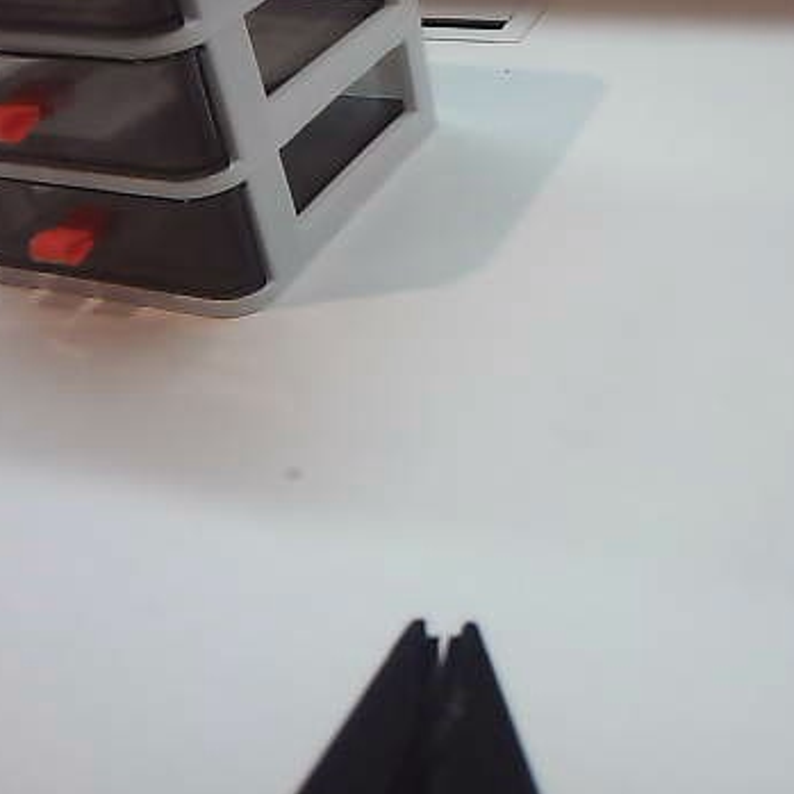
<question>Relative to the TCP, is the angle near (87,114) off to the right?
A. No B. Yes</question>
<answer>A. No</answer>
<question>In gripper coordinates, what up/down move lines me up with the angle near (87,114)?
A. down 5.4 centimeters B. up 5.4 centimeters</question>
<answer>A. down 5.4 centimeters</answer>
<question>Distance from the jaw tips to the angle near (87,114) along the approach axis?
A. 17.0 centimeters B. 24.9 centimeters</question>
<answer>B. 24.9 centimeters</answer>
